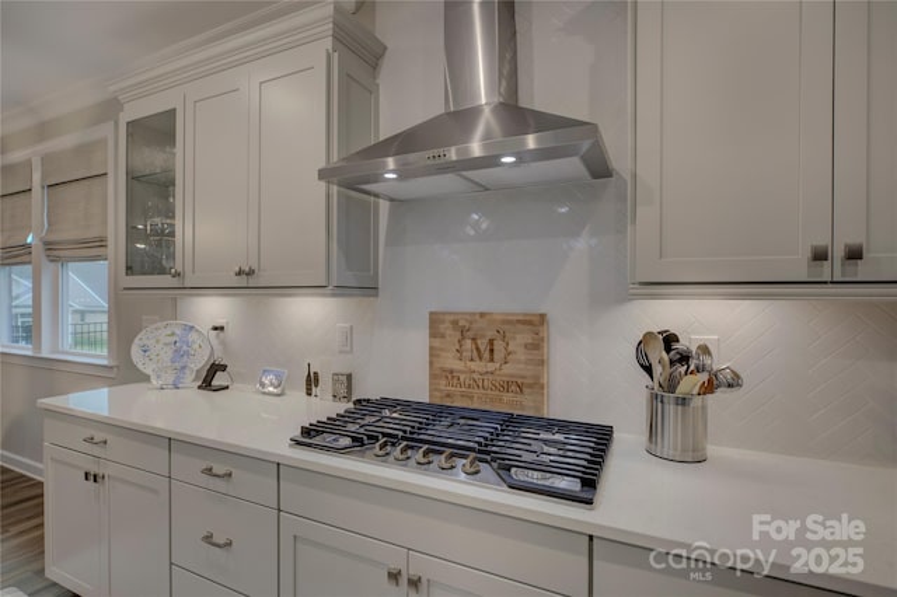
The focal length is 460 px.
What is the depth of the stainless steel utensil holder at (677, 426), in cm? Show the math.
Endpoints: (675, 394), (676, 462)
Physical size ≈ 19.5 cm
Size in the image = √((676 − 675)² + (462 − 394)²) = 68 px
Depth = focal length × physical size ÷ size in the image = 460 × 19.5 ÷ 68 = 131.9 cm
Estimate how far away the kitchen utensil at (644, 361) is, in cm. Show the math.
Endpoints: (637, 341), (652, 379)
Physical size ≈ 12.6 cm
Size in the image = √((652 − 637)² + (379 − 341)²) = 41 px
Depth = focal length × physical size ÷ size in the image = 460 × 12.6 ÷ 41 = 141.4 cm
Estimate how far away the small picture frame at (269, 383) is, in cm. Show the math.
Endpoints: (257, 383), (285, 383)
Physical size ≈ 13.6 cm
Size in the image = 285 − 257 = 28 px
Depth = focal length × physical size ÷ size in the image = 460 × 13.6 ÷ 28 = 223.4 cm
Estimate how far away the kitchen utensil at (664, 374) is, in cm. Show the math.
Endpoints: (663, 351), (663, 391)
Physical size ≈ 11.4 cm
Size in the image = 391 − 351 = 40 px
Depth = focal length × physical size ÷ size in the image = 460 × 11.4 ÷ 40 = 131.1 cm
